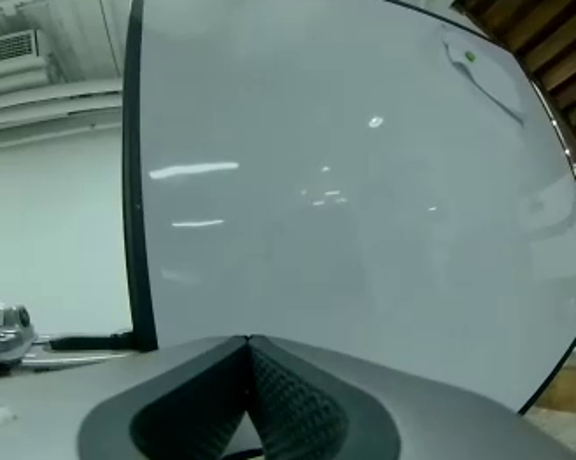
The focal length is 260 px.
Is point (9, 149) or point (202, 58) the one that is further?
point (9, 149)

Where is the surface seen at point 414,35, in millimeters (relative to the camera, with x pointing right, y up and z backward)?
(332, 473, -543)

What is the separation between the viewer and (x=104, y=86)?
4.364 ft

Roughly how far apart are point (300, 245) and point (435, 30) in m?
0.769

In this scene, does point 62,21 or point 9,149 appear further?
point 9,149

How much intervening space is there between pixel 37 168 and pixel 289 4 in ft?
7.303

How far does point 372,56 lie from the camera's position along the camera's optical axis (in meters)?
0.450

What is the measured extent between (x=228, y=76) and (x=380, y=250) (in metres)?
0.316

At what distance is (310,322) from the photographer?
0.291 m

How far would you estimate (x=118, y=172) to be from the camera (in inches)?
67.35

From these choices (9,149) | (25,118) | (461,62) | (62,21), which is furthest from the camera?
(9,149)

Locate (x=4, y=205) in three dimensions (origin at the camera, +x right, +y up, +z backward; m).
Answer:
(-2.150, 0.142, -1.340)

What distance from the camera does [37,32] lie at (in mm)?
897

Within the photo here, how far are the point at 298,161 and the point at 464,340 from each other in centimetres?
37.3

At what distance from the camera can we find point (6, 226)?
1.327 meters

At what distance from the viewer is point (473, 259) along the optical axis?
0.415m

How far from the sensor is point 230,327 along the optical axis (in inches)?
10.20

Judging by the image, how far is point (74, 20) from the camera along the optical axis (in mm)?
1031

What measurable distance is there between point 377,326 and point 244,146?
0.908 ft

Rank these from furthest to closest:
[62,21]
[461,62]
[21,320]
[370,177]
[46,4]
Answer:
1. [62,21]
2. [46,4]
3. [461,62]
4. [370,177]
5. [21,320]

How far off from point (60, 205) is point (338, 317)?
2.117 metres

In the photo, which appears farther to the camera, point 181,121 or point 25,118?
point 25,118

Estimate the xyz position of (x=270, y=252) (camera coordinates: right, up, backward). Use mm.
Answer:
(-19, -25, -293)
